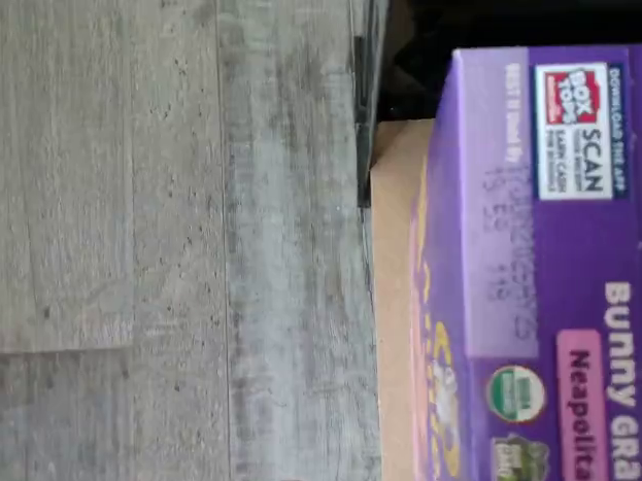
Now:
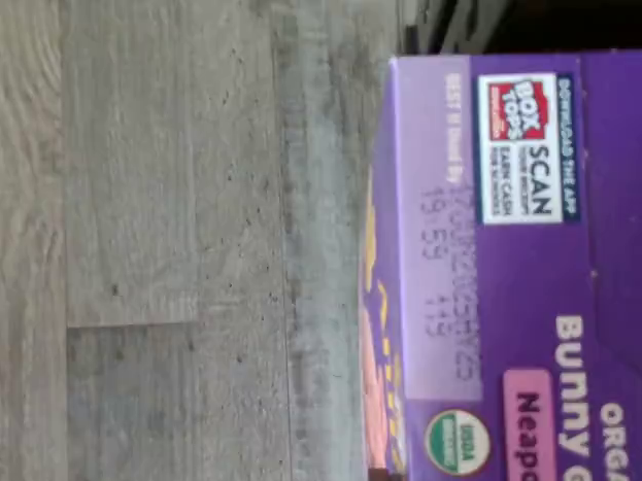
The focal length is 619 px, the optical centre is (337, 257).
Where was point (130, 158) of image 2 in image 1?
[66, 173]
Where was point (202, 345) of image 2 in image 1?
[137, 372]
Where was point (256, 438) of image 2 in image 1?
[193, 472]
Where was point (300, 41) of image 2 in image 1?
[247, 52]
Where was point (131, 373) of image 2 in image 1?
[62, 402]
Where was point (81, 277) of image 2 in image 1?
[12, 299]
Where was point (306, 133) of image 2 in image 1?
[252, 147]
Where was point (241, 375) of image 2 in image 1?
[179, 404]
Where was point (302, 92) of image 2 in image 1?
[248, 105]
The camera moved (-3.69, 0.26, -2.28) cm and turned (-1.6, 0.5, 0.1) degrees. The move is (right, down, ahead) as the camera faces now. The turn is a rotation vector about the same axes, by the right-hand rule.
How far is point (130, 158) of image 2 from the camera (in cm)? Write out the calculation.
Same point in image 1: (66, 173)
Lens distortion: small
Corrected for the turn = (66, 173) rotated by (1.6, -0.5, -0.1) degrees = (58, 155)
Parallax in x = 58 - 130 = -72 px
Pixels from centre = 58 - 337 = -279 px
Depth = (focal length · move right - pixels from centre · move ahead) / parallax = (619 · (-3.69) - (-279) · (-2.28)) / (-72) = (-2284.11 - 636.12) / (-72) = -2920.23 / (-72) = 40.6 cm
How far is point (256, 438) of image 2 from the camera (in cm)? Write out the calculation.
Same point in image 1: (193, 472)
Lens distortion: small
Corrected for the turn = (193, 472) rotated by (1.6, -0.5, -0.1) degrees = (189, 453)
Parallax in x = 189 - 256 = -67 px
Pixels from centre = 189 - 337 = -148 px
Depth = (focal length · move right - pixels from centre · move ahead) / parallax = (619 · (-3.69) - (-148) · (-2.28)) / (-67) = (-2284.11 - 337.44) / (-67) = -2621.55 / (-67) = 39.1 cm
